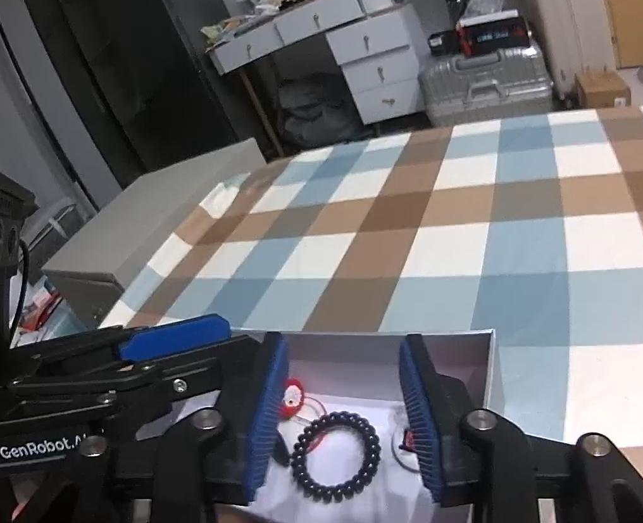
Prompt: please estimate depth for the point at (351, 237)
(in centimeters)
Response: Roughly 37.1 cm

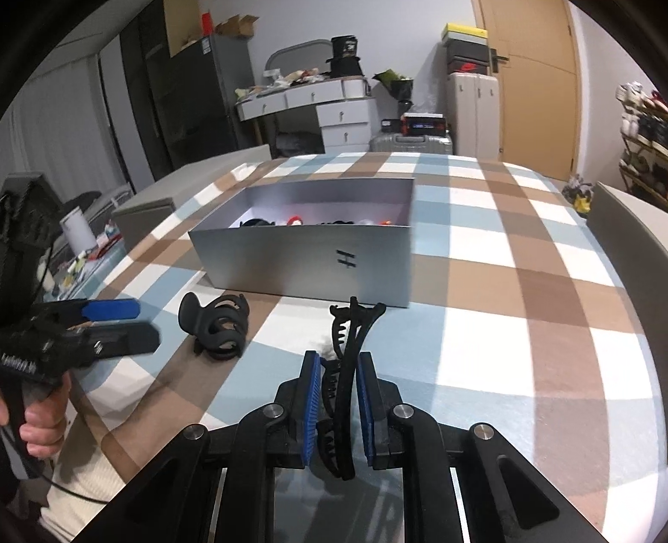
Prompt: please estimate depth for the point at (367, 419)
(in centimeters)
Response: Roughly 7.4 cm

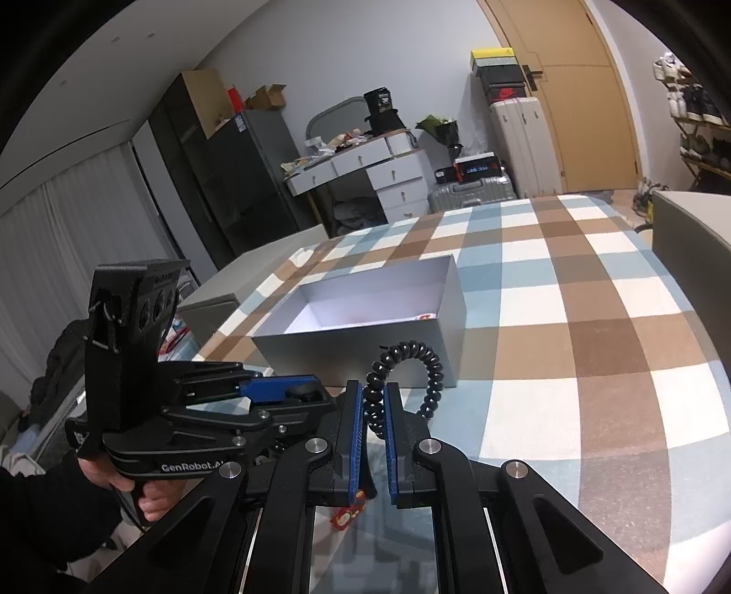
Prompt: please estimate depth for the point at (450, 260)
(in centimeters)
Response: Roughly 22.7 cm

